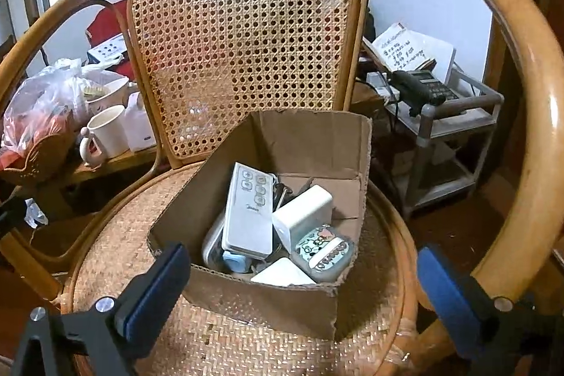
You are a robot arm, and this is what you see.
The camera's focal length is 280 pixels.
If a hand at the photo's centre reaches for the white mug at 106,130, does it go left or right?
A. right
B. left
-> B
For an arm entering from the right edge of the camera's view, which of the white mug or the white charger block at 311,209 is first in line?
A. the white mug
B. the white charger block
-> B
